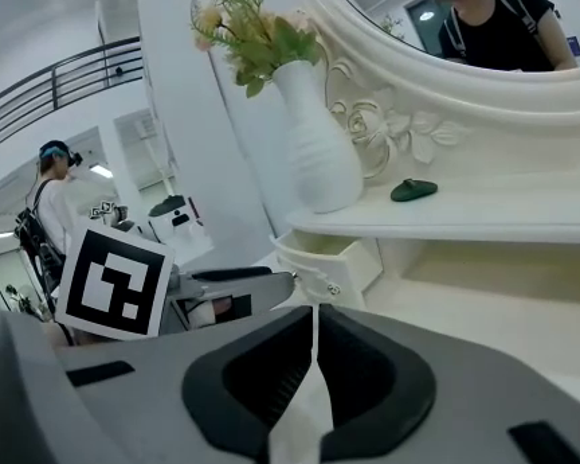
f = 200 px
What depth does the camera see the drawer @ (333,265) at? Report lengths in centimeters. 20 cm
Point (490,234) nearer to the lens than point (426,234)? yes
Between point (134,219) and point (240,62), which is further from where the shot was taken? point (134,219)
